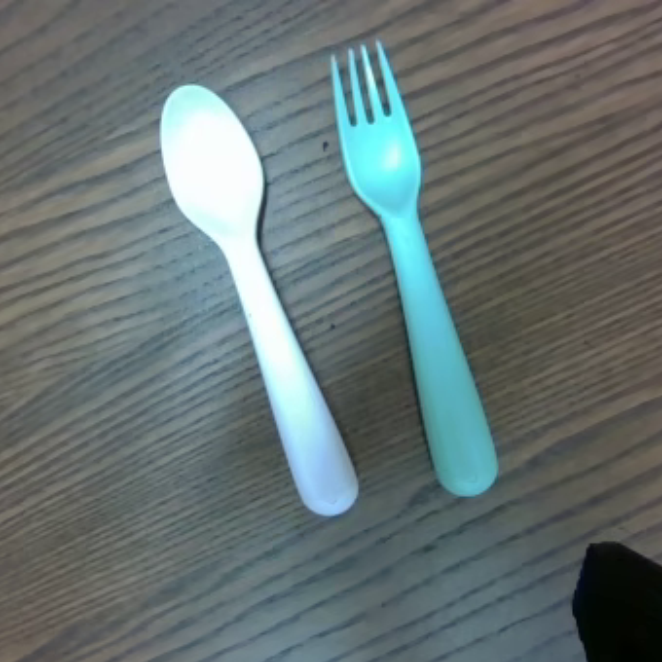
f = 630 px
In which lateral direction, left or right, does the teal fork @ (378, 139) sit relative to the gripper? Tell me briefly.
Right.
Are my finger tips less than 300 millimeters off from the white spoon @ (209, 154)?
yes
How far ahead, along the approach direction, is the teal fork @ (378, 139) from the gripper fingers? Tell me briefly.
Around 155 millimeters to go.
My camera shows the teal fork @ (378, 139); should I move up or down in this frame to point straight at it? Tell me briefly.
Up, in its own frame.
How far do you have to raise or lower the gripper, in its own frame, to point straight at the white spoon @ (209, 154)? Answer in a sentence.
Move 41 millimeters up.
